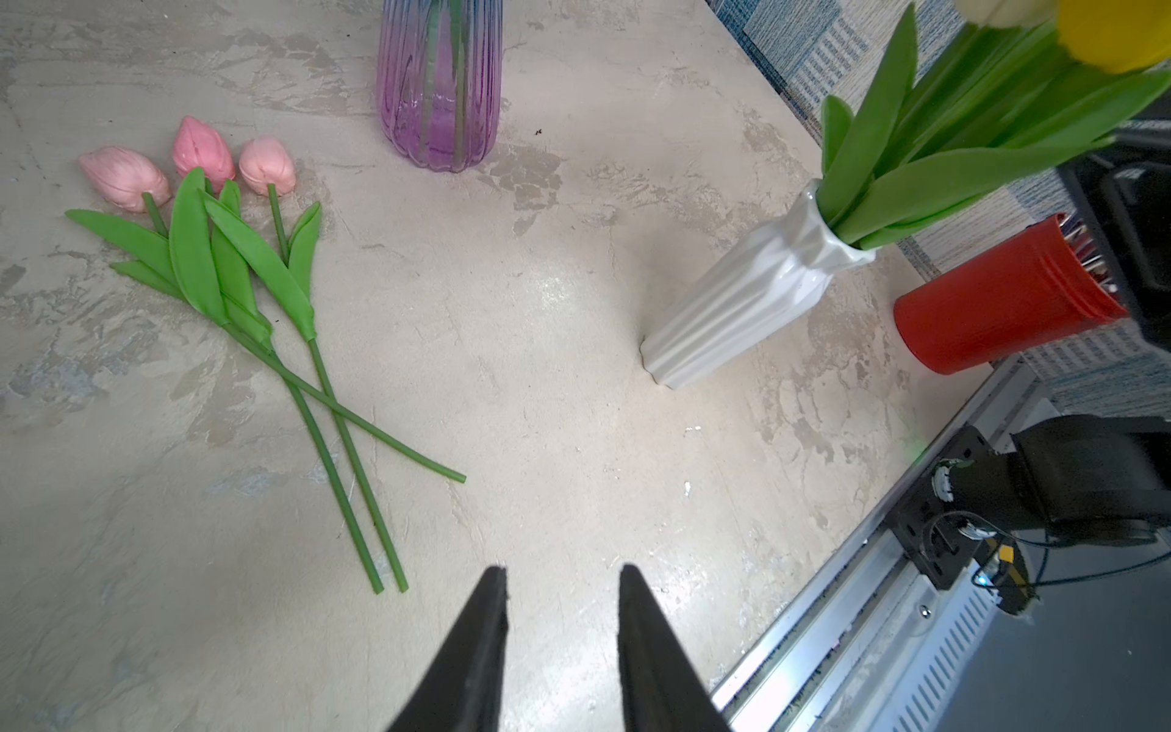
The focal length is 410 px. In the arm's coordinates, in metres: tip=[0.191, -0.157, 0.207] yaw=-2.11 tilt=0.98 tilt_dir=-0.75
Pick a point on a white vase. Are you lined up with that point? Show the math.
White vase: at (742, 303)
Going straight down, the gripper lands at: (475, 583)
Gap right in the picture ≈ 0.141 m
Gap up in the picture ≈ 0.148 m
Picture right, in the arm's axes = (cos(yaw), sin(yaw)) = (cos(-2.11), sin(-2.11)) = (-0.513, -0.858)
Picture up, in the arm's axes = (-sin(yaw), cos(yaw)) = (0.858, -0.513)
Move = gap right · picture right + gap up · picture up = 0.141 · (-0.513, -0.858) + 0.148 · (0.858, -0.513) = (0.055, -0.197) m
New position = tip + move = (0.191, -0.157) + (0.055, -0.197) = (0.246, -0.354) m
Distance to move = √(0.055² + (-0.197)²) = 0.205 m
Lined up (within 0.02 m)? 0.205 ≥ 0.02, so no
